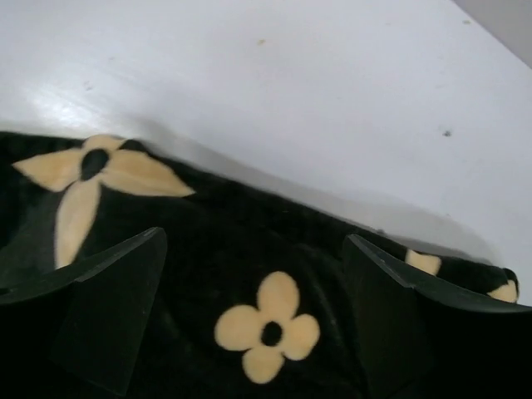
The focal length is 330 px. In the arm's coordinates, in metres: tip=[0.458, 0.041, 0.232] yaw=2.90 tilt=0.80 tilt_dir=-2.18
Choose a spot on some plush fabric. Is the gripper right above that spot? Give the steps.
Plush fabric: at (252, 317)
Spot straight below the gripper: (200, 196)
Offset right in the image ≈ 0.039 m
Offset up in the image ≈ -0.109 m
Image right, in the arm's axes = (cos(yaw), sin(yaw)) = (cos(2.90), sin(2.90)) = (-0.971, 0.239)
Image up, in the arm's axes = (-sin(yaw), cos(yaw)) = (-0.239, -0.971)
Move = offset right × image right + offset up × image up = 0.039 × (-0.971, 0.239) + (-0.109) × (-0.239, -0.971) = (-0.012, 0.115) m
New position = tip + move = (0.458, 0.041) + (-0.012, 0.115) = (0.446, 0.156) m
Length of the move = √((-0.012)² + 0.115²) = 0.116 m
Lined up (within 0.02 m)? 0.116 ≥ 0.02, so no
